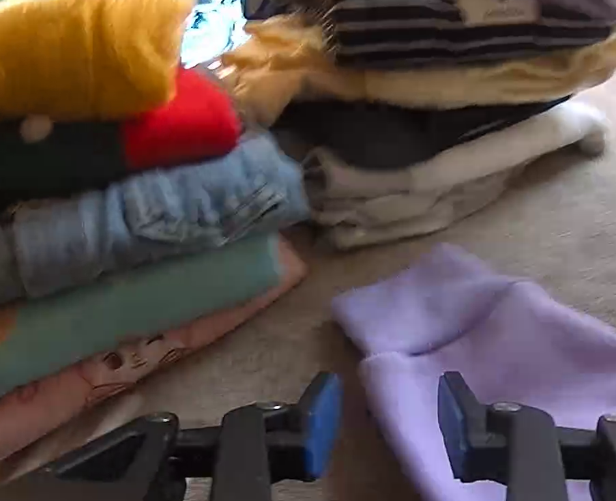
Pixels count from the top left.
1. how far away is pixel (149,287) from the camera in this shot
(Unit: cm) Answer in a sentence.
Looking through the camera, pixel (149,287) is about 20.6 centimeters away.
2. I'd like the distance from the camera to pixel (394,413). (Unit: cm) Answer in a sentence.
Looking through the camera, pixel (394,413) is about 17.1 centimeters away.
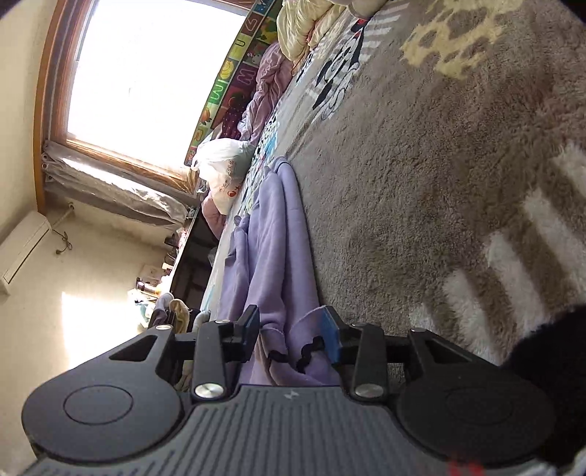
3. how far away is pixel (395,77) from the camera in this shot
(Unit: cm) Answer in a sentence.
Looking through the camera, pixel (395,77) is about 18.8 centimeters away.
4. I'd like the distance from the camera to pixel (336,28). (Unit: cm) Answer in a sentence.
Looking through the camera, pixel (336,28) is about 52.1 centimeters away.
